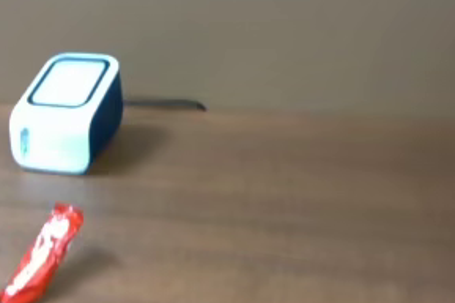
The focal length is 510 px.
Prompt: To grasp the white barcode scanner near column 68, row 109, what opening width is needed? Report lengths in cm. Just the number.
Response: 11.3

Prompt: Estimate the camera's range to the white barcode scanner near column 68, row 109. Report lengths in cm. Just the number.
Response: 50.4

